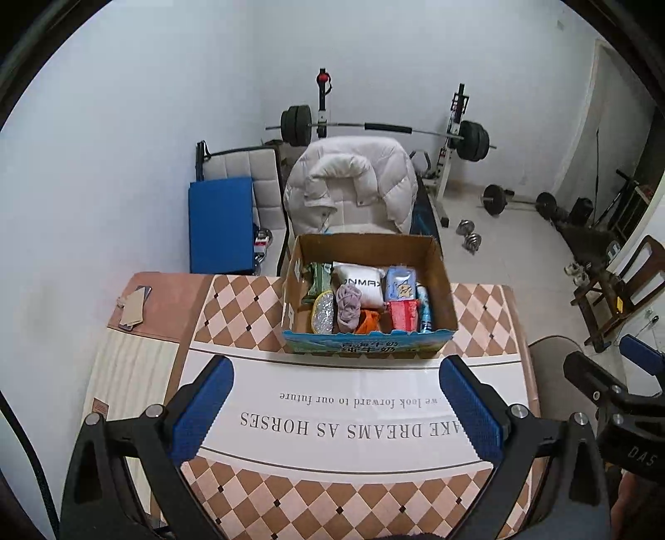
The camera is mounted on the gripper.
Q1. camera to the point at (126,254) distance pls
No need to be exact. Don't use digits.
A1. Six hundred twenty-three millimetres

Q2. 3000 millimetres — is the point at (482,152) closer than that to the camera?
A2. Yes

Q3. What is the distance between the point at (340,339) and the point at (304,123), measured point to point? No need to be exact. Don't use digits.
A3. One thousand five hundred twenty-five millimetres

